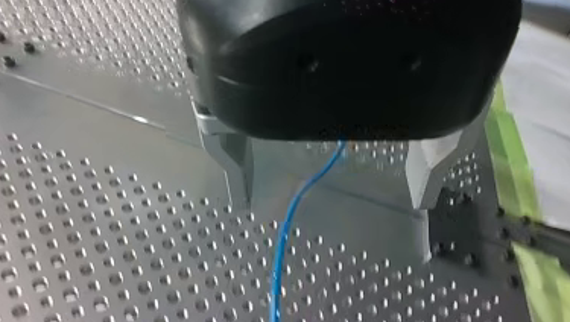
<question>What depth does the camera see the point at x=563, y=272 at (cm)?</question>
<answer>~42.4 cm.</answer>
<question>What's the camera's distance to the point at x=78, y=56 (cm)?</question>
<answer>~47.5 cm.</answer>
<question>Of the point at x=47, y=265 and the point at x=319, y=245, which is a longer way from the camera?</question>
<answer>The point at x=319, y=245.</answer>
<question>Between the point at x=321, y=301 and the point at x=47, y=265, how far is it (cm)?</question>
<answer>~18.8 cm.</answer>
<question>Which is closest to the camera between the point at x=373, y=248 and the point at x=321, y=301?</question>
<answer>The point at x=321, y=301.</answer>
